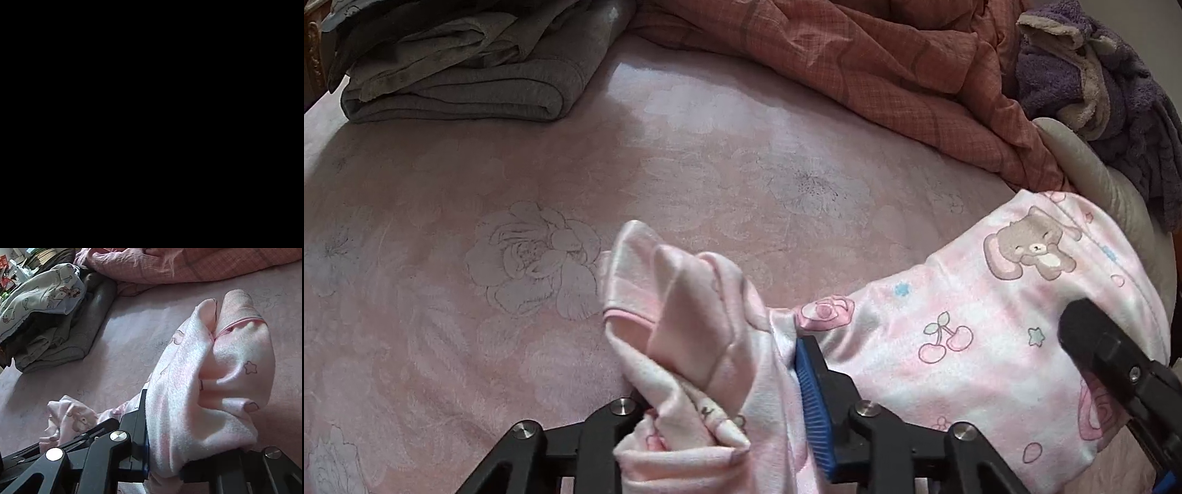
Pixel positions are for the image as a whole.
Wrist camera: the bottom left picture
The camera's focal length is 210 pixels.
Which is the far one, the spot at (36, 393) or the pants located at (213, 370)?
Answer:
The spot at (36, 393), I'd say.
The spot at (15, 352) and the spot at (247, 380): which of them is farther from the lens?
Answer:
The farther one is the spot at (15, 352).
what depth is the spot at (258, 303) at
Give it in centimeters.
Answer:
Roughly 24.4 cm from the viewpoint.
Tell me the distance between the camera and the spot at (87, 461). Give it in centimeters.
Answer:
7.0 cm or so.
